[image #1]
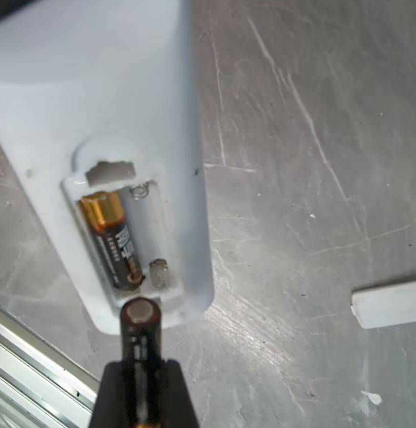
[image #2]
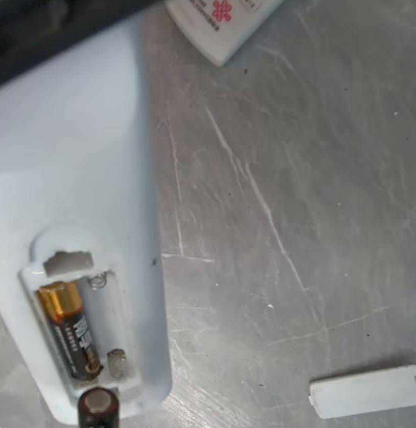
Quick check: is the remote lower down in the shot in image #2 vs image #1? yes
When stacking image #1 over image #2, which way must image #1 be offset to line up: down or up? down
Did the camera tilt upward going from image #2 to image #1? no
